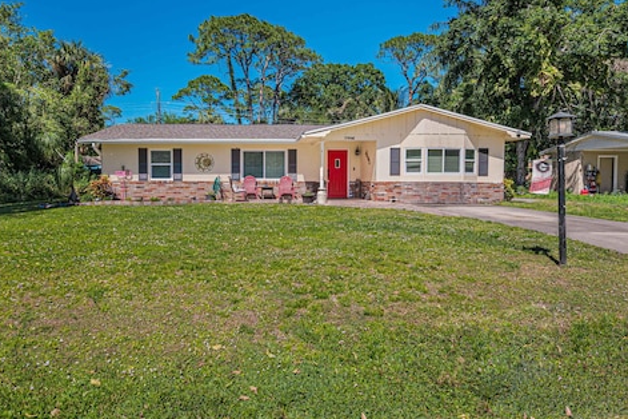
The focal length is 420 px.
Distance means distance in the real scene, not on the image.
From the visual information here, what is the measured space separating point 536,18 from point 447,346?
21591 mm

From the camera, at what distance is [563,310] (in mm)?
4800

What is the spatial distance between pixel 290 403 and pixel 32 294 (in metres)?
3.45

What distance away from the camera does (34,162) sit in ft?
67.3

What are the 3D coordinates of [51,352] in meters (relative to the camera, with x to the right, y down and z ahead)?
(-2.34, 1.27, 3.70)

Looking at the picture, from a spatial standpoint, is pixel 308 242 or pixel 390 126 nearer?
pixel 308 242

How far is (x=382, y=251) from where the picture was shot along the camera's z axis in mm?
6830

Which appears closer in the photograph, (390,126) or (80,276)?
(80,276)

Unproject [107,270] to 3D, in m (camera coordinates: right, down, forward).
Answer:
(-2.80, 0.82, 5.60)

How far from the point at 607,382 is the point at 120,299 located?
4817 mm

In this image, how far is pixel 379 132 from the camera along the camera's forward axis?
52.7ft

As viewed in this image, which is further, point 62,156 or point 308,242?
point 62,156

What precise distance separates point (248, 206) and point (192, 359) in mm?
10098

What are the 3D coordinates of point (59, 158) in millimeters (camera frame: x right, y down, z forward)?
(-13160, -2657, 21028)

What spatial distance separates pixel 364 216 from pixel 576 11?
20.5 m

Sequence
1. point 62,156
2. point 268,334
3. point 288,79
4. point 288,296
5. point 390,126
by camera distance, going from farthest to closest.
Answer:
point 288,79 → point 62,156 → point 390,126 → point 288,296 → point 268,334

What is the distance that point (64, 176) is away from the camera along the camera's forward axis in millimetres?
18105

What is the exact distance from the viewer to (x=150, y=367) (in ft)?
11.7

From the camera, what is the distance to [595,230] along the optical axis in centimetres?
987

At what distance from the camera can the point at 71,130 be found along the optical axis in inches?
893

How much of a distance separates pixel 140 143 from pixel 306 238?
37.2ft

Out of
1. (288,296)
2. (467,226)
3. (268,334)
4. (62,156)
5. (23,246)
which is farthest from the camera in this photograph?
(62,156)

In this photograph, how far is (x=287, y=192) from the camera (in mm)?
15726
